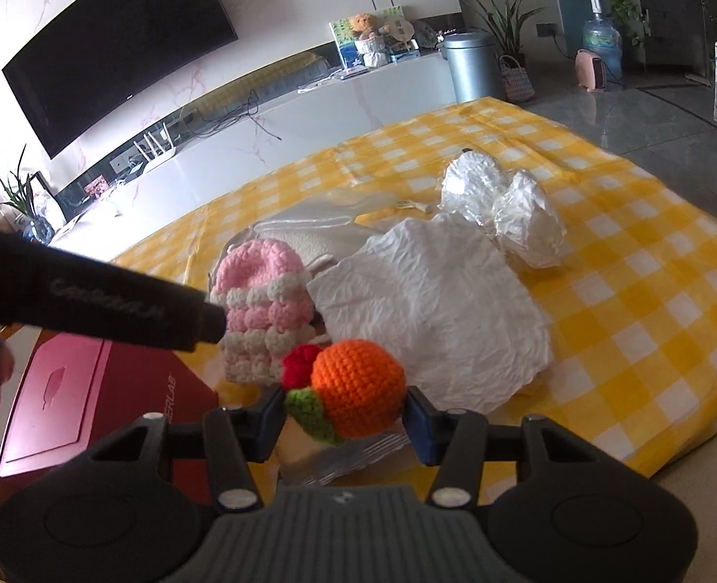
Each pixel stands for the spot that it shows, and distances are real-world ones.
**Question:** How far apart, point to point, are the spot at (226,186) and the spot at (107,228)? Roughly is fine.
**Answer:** 70 cm.

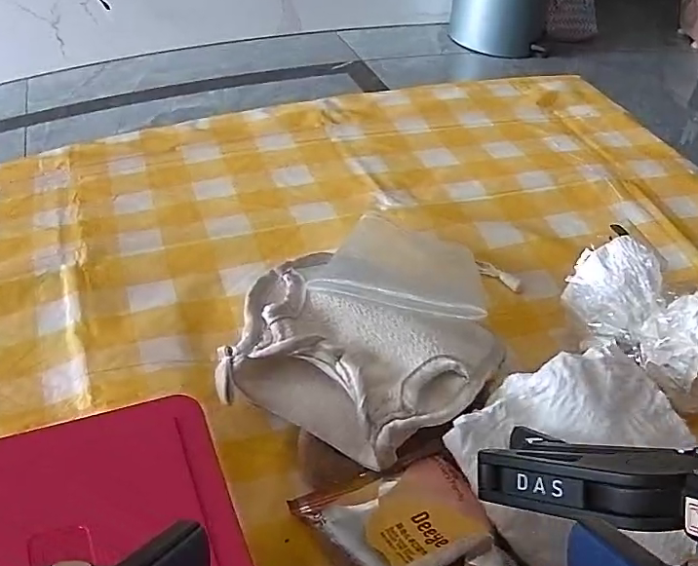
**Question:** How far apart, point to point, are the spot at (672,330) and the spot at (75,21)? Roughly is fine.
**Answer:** 155 cm.

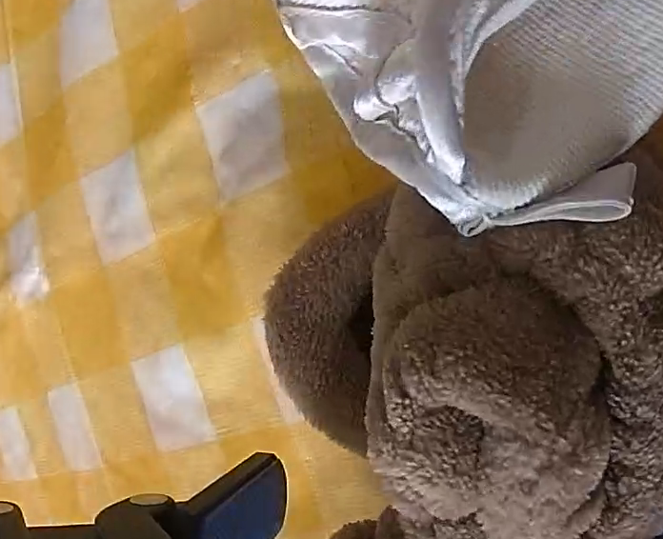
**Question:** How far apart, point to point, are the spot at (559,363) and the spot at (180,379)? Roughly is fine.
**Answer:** 10 cm.

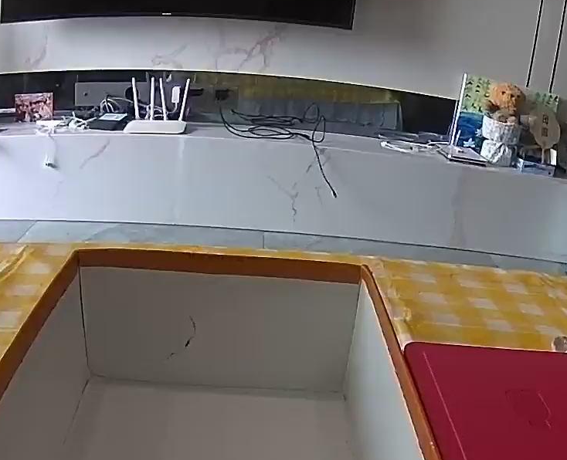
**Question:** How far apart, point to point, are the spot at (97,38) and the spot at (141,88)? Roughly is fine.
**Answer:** 25 cm.

